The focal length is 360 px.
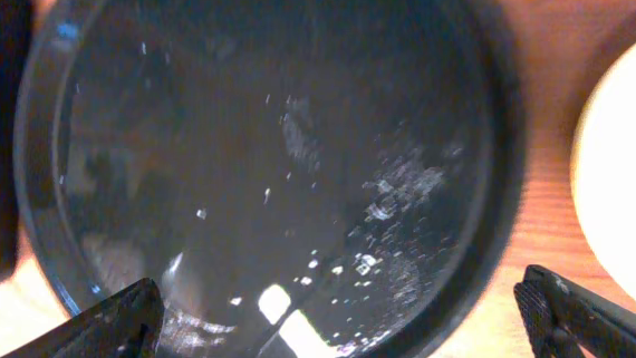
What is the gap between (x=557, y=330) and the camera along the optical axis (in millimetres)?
80

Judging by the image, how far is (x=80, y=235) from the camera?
0.941 feet

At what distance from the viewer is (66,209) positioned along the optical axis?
11.41 inches

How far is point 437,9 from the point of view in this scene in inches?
8.76

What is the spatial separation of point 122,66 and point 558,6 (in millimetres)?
305

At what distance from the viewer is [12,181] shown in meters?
0.30

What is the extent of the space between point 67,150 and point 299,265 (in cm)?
20.7

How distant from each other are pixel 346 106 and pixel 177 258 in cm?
16.3

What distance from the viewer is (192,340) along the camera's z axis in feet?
0.87

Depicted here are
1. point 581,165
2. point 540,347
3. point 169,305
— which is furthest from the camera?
point 169,305

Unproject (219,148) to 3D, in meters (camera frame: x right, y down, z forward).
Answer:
(-0.070, -0.022, 0.261)

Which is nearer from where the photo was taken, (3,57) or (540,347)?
(540,347)

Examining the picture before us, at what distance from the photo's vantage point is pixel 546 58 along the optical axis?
21.3 cm

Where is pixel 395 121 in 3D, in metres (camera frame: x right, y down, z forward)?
(0.050, -0.037, 0.231)

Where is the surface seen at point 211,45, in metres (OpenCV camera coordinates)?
(-0.077, -0.097, 0.262)

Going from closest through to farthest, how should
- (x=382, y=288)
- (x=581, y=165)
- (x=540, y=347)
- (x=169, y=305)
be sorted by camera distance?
(x=540, y=347) < (x=581, y=165) < (x=382, y=288) < (x=169, y=305)

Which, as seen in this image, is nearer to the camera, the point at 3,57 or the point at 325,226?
the point at 325,226

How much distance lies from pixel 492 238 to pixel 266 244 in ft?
0.48

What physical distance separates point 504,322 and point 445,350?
40 mm

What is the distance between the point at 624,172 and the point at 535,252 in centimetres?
6.8

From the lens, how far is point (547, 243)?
214 millimetres

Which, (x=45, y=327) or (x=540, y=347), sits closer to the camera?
(x=540, y=347)

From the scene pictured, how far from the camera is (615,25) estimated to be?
0.671 feet
